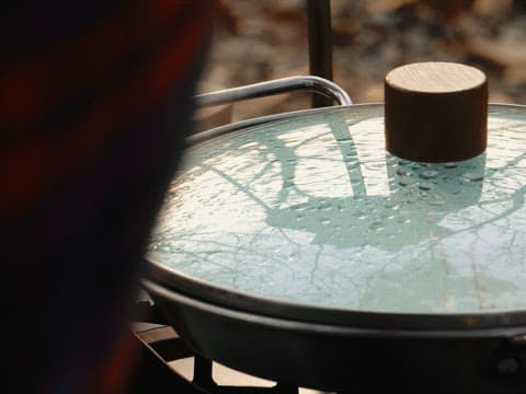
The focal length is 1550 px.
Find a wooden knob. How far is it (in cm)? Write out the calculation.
Location: (435, 112)
Opposite edges: (385, 109), (486, 114)
Apparent span = √((486 − 385)² + (114 − 109)²) = 101 px
Real span ≈ 4.2 cm
Depth = focal length × real span ÷ apparent span = 1550 × 4.2 ÷ 101 = 64.5 cm
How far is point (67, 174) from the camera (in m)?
0.291
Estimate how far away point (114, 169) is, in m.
0.294
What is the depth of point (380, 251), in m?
0.573
